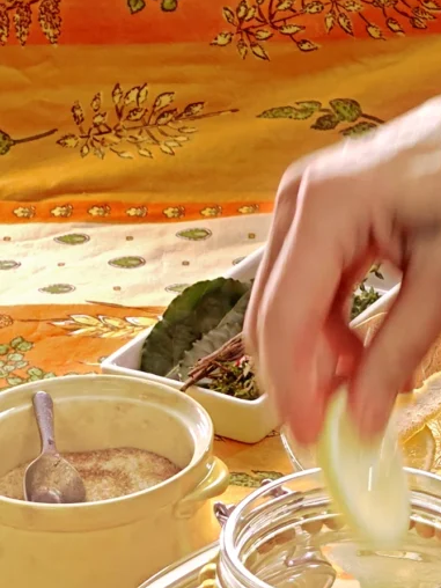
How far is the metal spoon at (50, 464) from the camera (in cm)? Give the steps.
Edges: (46, 392), (46, 504)
Physical size across the line of sight ≈ 4.9 cm
Size in pixels = 504 − 392 = 112 px
Focal length ≈ 3190 px
Distance = focal length × physical size / size in pixels = 3190 × 4.9 / 112 = 139.6 cm
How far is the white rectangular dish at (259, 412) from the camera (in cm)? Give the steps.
Edges: (100, 368), (393, 275)
Physical size across the line of sight ≈ 15.0 cm
Size in pixels = √((393 − 100)² + (368 − 275)²) = 307 px
Distance = focal length × physical size / size in pixels = 3190 × 15.0 / 307 = 155.9 cm
